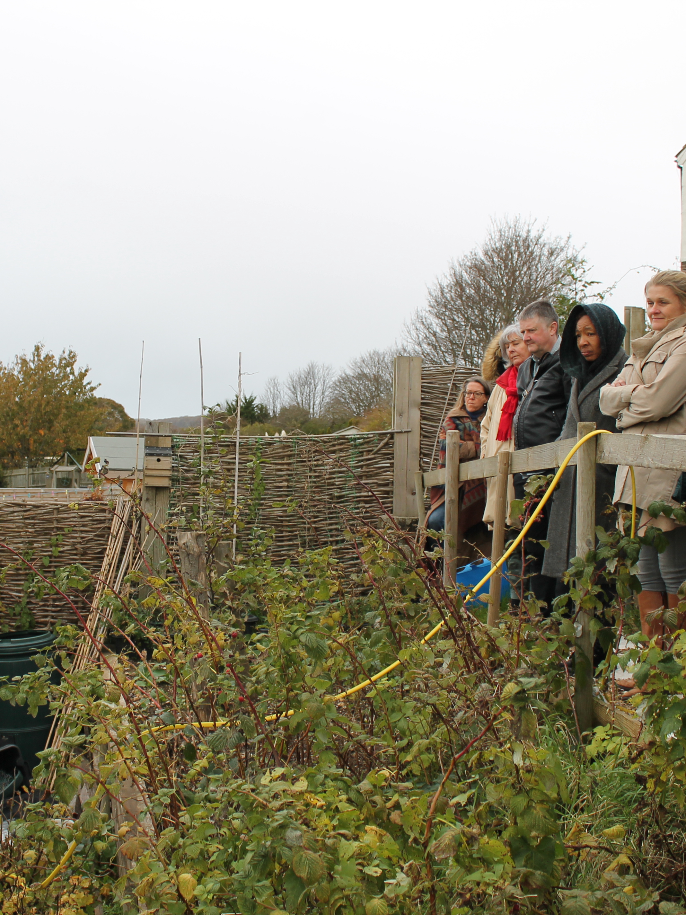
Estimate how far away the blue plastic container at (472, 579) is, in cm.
460.2
